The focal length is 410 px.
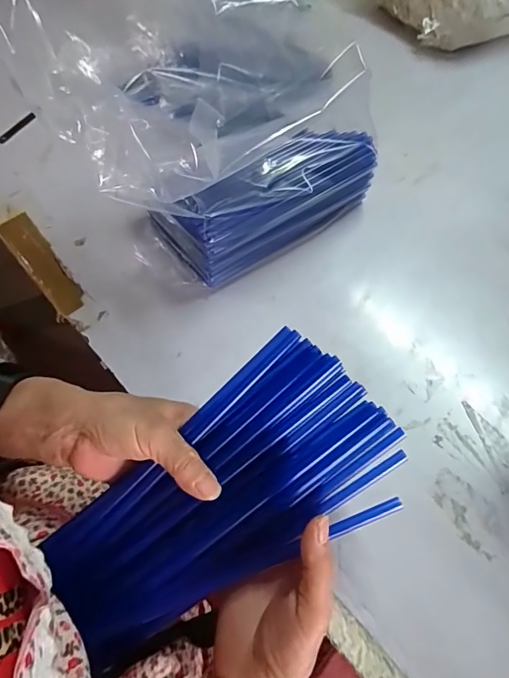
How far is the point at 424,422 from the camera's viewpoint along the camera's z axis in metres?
0.408

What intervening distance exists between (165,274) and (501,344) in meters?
0.395

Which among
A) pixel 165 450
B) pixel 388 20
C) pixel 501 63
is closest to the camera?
pixel 165 450

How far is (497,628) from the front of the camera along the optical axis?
13.25 inches

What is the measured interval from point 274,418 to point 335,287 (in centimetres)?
21.3

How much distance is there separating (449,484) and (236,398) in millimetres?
217

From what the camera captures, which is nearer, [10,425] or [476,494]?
[10,425]

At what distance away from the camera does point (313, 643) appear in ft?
0.887

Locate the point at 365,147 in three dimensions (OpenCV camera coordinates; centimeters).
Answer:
(13.7, -23.9, 47.3)

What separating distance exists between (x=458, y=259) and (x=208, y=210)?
0.314 m

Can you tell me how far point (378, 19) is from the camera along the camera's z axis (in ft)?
2.791

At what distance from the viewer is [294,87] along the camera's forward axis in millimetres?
600

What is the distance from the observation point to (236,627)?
302 millimetres

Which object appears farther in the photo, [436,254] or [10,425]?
[436,254]

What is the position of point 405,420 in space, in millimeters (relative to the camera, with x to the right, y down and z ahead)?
(150, 77, 412)

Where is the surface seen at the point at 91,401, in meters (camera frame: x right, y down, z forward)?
(-0.113, 0.040, 0.310)

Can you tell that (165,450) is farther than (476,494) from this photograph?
No

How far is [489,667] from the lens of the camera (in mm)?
328

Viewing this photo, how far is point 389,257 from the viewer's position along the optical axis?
0.485 metres

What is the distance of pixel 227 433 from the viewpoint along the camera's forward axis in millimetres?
318

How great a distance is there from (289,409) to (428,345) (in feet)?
0.683

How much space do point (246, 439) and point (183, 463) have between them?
0.157 feet

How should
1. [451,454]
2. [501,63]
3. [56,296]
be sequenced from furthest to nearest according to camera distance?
1. [501,63]
2. [56,296]
3. [451,454]
